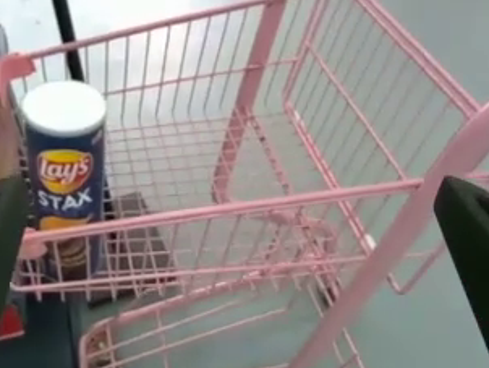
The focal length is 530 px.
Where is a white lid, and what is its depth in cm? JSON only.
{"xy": [63, 106], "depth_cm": 42.6}
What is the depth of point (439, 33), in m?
2.15
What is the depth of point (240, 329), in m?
1.19
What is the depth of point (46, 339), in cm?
103.4
